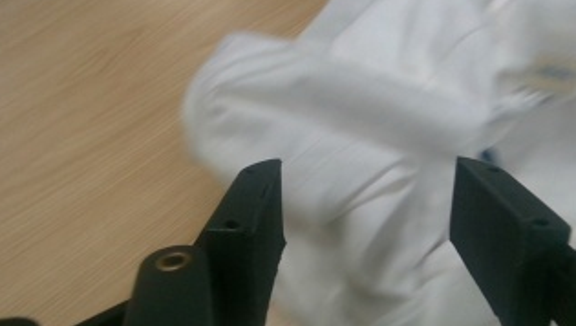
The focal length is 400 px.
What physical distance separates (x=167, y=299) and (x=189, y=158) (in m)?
0.142

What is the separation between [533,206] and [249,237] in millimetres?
53

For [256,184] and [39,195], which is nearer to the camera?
[256,184]

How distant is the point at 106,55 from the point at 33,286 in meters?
0.144

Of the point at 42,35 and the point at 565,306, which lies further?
the point at 42,35

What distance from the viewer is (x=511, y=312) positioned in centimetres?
6.7

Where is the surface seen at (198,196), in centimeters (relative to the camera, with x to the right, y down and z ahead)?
(-4.0, 1.5, 18.6)

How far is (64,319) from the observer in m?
0.167

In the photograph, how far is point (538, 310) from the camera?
6.6 centimetres

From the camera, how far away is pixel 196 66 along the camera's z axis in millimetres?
236

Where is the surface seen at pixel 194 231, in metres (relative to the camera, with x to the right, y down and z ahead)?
(-0.040, 0.030, 0.176)

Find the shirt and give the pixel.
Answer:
(452,85)

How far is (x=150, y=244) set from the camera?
0.582 feet

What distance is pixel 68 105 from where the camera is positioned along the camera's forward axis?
0.241 metres

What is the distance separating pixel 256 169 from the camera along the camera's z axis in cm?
10.2

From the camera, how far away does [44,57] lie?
0.273 m

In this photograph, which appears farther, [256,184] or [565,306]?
[256,184]

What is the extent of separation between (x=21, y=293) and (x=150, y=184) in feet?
0.223
